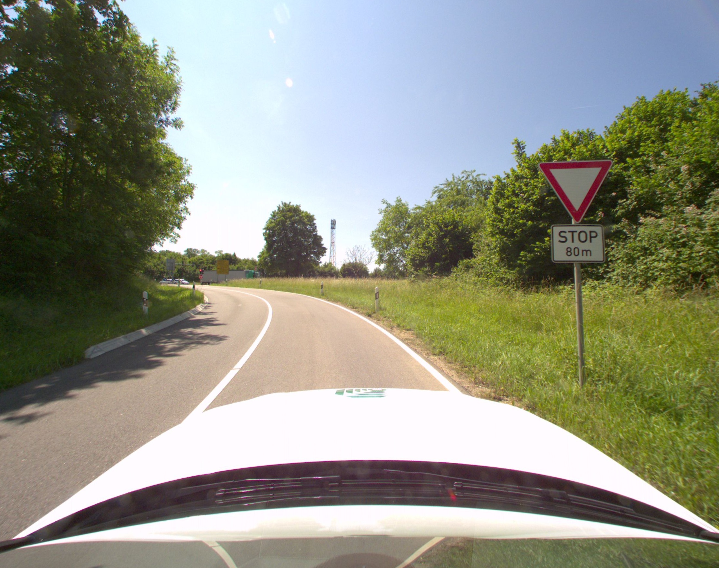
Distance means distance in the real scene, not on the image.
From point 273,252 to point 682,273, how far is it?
170ft

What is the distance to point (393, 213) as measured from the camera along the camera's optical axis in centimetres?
2884

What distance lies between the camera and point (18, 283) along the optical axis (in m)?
10.1

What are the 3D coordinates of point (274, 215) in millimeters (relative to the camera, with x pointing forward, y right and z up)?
(55417, -15238, 12120)

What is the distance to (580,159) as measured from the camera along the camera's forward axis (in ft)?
12.1

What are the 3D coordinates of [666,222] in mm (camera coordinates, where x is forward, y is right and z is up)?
(7362, 7193, 1435)

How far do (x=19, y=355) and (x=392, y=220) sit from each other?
26573 mm

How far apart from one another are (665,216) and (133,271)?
21998 millimetres

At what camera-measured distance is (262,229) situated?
5393 cm

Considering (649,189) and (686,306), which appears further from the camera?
(649,189)

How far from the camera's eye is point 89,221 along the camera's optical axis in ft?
37.0

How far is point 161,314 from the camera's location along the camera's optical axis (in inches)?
408

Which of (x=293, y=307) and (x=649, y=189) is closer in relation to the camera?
(x=649, y=189)

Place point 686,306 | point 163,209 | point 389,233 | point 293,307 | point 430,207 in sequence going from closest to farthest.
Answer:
1. point 686,306
2. point 293,307
3. point 163,209
4. point 430,207
5. point 389,233

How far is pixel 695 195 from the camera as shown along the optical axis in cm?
863

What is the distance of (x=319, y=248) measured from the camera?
57.8 meters

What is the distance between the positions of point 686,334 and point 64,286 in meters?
17.8

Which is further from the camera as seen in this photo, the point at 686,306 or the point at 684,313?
the point at 684,313

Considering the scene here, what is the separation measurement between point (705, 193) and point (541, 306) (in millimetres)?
5243

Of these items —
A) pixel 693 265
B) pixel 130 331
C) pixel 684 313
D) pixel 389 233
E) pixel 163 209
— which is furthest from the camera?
pixel 389 233

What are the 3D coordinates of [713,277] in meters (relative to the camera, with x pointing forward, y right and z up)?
(6.06, 6.76, 0.13)

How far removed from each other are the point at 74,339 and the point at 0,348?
136 centimetres

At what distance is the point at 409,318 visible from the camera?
9.66m
